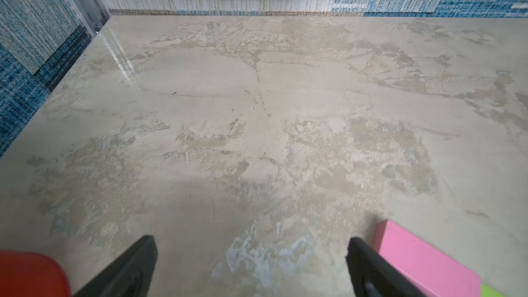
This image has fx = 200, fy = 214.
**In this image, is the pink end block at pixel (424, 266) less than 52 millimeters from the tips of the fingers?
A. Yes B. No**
B

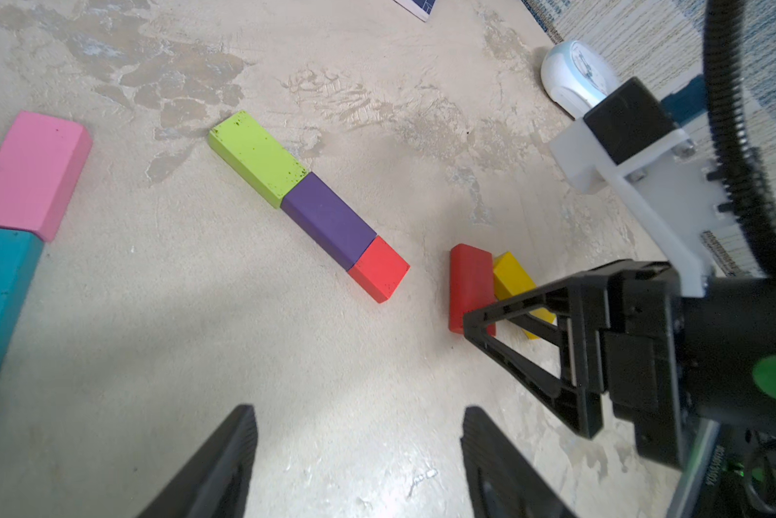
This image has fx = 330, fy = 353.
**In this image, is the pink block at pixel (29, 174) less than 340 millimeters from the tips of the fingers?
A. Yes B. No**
A

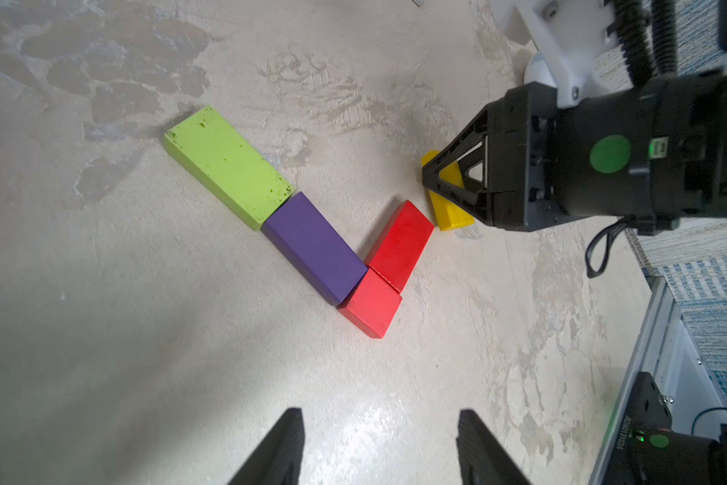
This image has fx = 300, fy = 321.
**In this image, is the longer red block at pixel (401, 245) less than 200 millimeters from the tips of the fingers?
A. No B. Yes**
B

